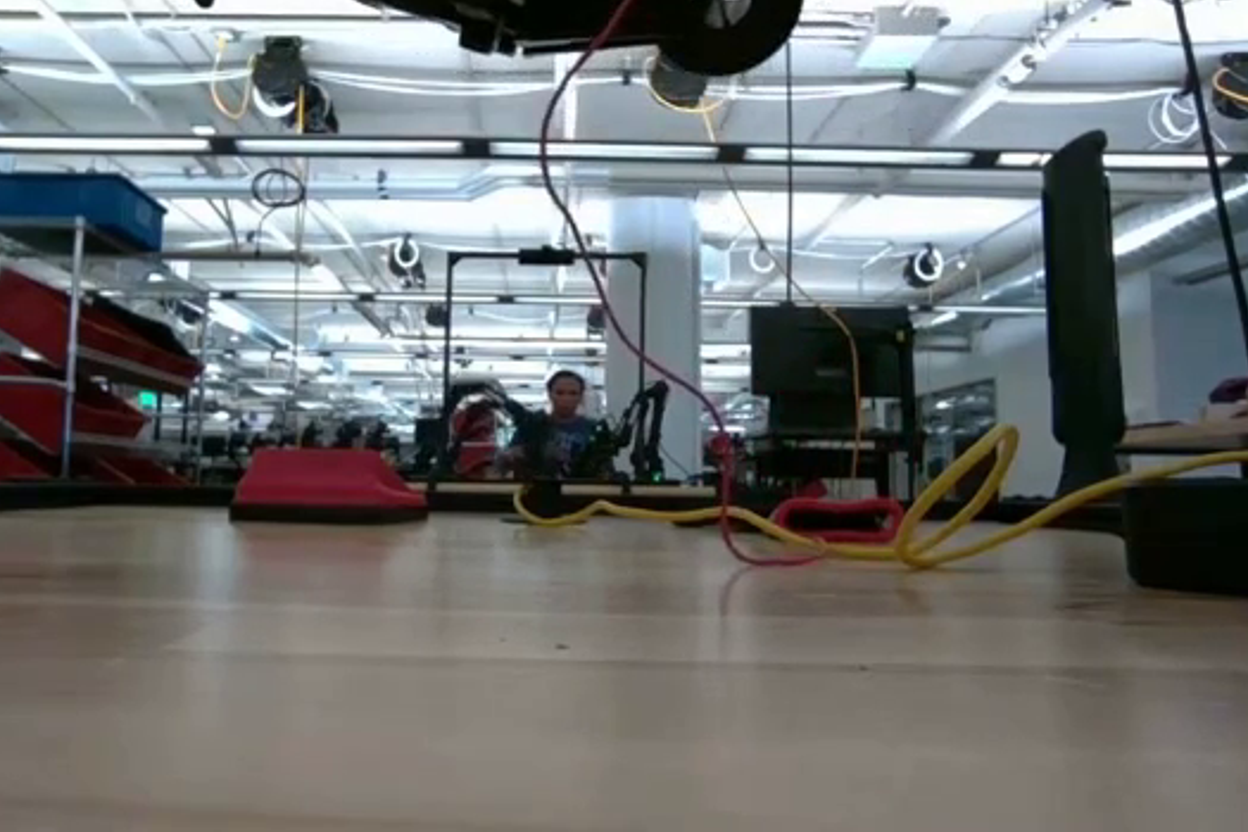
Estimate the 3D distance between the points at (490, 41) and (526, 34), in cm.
10.3
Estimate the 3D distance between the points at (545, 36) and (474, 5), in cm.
6.1
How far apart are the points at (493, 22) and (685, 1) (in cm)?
10.3
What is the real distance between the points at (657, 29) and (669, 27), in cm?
0.5
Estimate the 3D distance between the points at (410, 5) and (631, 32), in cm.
9.4
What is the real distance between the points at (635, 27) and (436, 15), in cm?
8.2
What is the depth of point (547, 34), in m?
0.307
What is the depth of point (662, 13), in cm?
31.7
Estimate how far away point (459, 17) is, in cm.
25.9
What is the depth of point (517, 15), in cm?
35.7
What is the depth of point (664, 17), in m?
0.318
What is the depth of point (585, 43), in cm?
35.4
